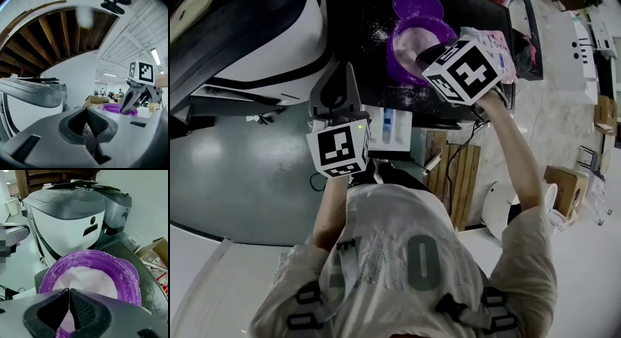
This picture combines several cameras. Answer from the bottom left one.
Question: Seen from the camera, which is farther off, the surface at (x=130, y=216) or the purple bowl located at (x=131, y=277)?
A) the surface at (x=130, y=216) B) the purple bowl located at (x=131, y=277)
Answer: A

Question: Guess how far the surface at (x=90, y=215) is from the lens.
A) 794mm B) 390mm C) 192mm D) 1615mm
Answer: B

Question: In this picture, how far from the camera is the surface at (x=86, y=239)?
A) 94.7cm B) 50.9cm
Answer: B

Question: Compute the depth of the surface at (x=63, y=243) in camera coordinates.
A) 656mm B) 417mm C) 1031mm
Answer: B

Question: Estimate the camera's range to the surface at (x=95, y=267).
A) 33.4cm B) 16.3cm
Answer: B

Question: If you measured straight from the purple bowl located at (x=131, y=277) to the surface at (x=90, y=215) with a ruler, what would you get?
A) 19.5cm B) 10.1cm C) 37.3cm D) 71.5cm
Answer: C

